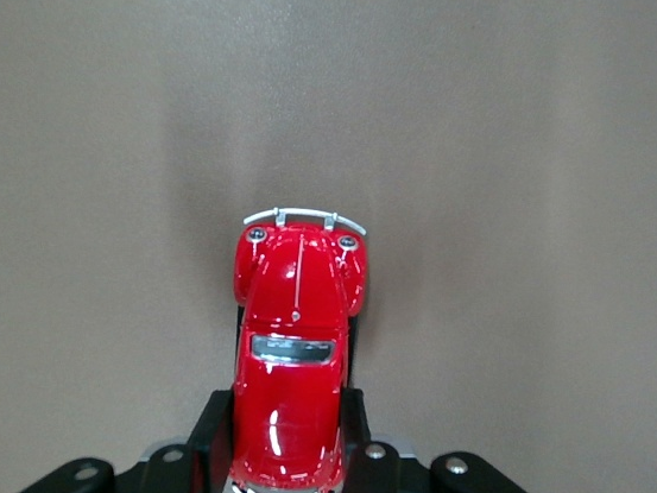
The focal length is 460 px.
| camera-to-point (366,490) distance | 3.8 in |
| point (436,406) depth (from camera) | 7.1 in |
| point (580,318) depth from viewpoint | 6.9 in |
